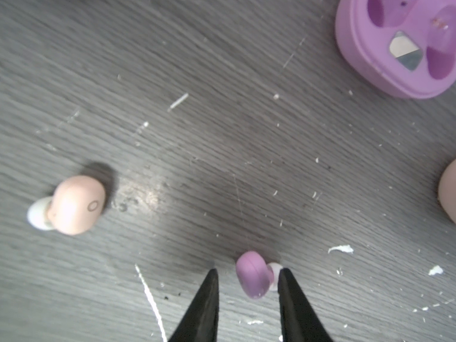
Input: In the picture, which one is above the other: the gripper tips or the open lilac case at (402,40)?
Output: the open lilac case at (402,40)
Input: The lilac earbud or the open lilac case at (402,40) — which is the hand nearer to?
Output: the lilac earbud
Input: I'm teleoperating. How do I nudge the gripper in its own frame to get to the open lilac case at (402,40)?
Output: 5.9 cm to the right / 9.2 cm up / 2.6 cm forward
